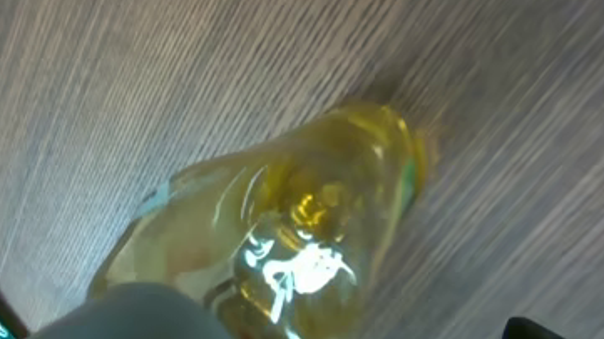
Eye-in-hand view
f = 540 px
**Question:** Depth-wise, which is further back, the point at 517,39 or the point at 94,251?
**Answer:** point at 94,251

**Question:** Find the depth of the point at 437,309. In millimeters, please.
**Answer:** 209

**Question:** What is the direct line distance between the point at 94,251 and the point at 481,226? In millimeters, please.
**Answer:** 172

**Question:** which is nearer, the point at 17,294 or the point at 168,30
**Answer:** point at 168,30

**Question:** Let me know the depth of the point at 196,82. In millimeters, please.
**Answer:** 219

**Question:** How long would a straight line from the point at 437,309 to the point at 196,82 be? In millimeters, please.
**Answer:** 128

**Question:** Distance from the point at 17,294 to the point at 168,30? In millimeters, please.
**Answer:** 168

